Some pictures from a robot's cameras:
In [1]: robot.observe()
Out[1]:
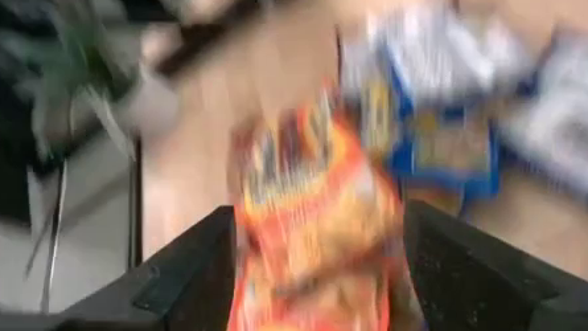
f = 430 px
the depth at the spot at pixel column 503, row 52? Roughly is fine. 0.32 m
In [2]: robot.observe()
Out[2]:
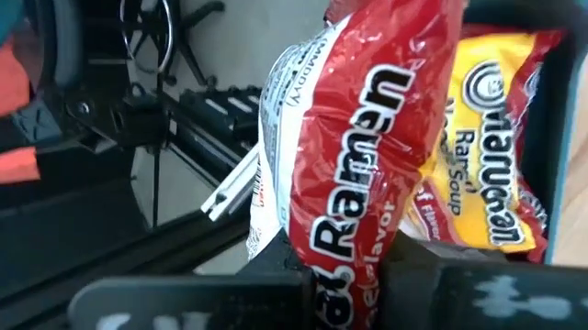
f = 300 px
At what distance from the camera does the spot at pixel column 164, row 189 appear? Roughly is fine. 2.23 m
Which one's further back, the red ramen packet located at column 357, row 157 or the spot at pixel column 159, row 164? the spot at pixel column 159, row 164
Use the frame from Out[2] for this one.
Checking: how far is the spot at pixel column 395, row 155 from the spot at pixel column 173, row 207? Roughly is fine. 2.35 m
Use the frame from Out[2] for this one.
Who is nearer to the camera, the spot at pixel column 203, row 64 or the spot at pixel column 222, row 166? the spot at pixel column 222, row 166
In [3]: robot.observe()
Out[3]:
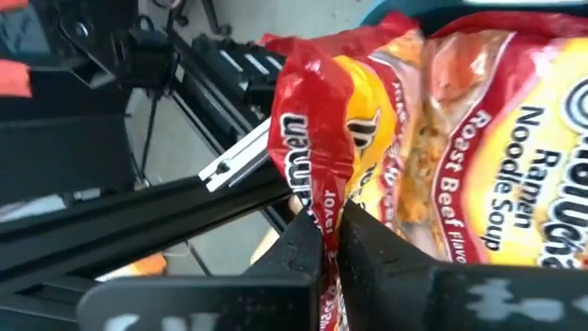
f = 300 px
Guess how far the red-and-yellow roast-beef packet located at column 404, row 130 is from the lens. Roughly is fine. 0.13 m
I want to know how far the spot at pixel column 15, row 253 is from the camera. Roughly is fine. 0.14 m
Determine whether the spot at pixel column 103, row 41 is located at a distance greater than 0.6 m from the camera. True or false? false
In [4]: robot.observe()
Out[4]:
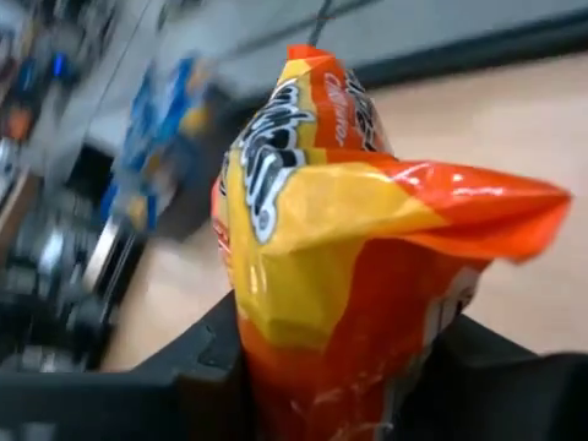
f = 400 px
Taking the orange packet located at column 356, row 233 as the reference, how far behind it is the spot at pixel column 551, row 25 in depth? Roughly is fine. 0.23 m
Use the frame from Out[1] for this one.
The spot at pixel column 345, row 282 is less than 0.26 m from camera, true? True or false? false
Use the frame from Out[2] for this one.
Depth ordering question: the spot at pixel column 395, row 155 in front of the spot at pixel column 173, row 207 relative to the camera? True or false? true
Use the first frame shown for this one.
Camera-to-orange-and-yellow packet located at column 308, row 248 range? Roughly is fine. 0.32 m
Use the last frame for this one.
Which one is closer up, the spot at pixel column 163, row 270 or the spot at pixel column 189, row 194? the spot at pixel column 189, row 194
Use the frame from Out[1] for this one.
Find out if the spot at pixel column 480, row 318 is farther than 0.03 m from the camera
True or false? true
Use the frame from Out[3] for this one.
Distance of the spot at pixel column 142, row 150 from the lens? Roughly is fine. 2.39 m
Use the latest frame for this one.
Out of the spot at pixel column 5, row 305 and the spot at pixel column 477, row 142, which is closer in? the spot at pixel column 477, row 142
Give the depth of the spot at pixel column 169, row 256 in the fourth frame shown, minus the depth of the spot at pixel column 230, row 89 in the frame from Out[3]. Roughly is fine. 0.17 m
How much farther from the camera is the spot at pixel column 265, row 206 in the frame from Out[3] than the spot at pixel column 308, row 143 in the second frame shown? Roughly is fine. 0.18 m
